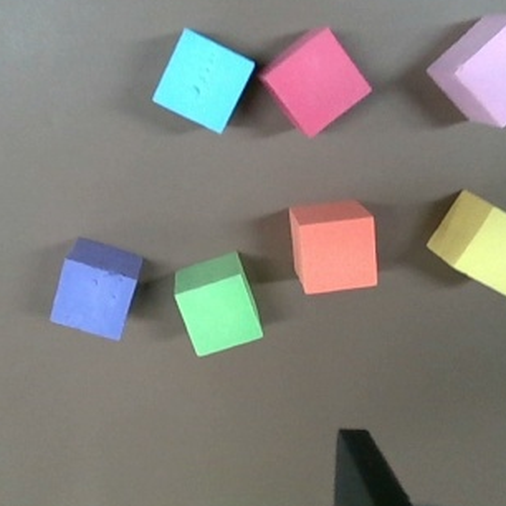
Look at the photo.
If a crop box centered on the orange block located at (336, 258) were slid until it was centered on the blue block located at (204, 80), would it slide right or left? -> left
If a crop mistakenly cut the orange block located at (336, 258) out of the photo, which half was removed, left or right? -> right
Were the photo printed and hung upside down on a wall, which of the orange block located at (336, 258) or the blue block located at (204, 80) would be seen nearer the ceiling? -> the orange block
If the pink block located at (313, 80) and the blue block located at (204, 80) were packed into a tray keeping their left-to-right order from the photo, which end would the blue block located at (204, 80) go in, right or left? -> left
